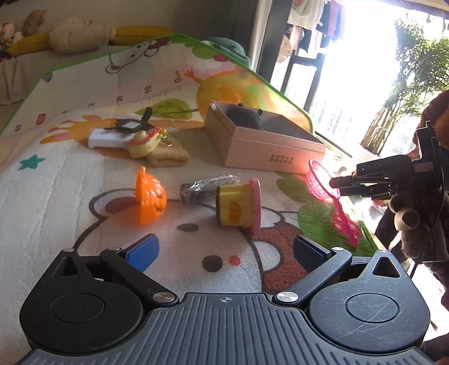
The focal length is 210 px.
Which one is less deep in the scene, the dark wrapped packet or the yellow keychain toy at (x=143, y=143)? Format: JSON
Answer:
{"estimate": "dark wrapped packet"}
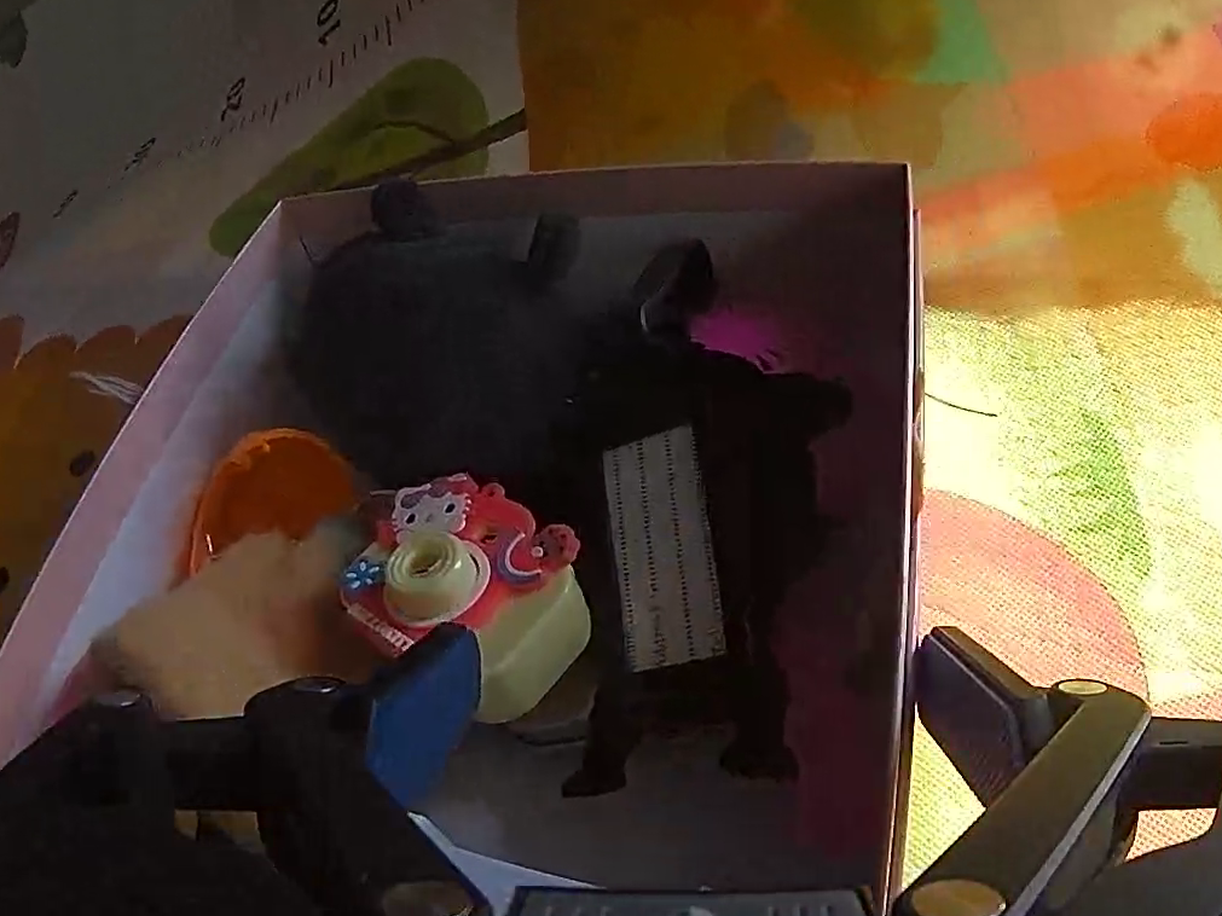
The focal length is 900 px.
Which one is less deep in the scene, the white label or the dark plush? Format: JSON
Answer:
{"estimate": "white label"}
